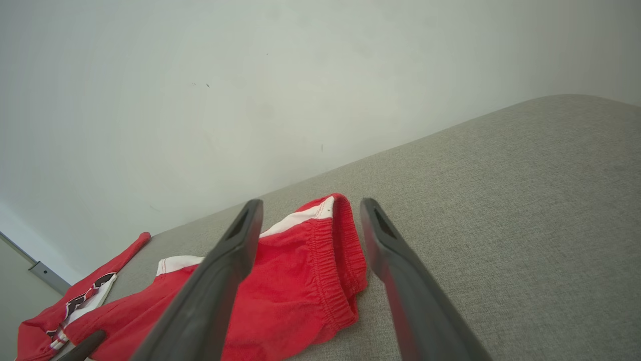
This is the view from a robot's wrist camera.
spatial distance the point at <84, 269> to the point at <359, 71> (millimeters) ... 1232
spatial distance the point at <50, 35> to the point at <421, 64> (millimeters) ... 849
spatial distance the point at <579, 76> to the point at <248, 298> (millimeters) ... 701
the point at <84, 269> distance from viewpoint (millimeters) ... 924
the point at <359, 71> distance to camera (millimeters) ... 509
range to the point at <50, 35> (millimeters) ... 536
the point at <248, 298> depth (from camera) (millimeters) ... 215
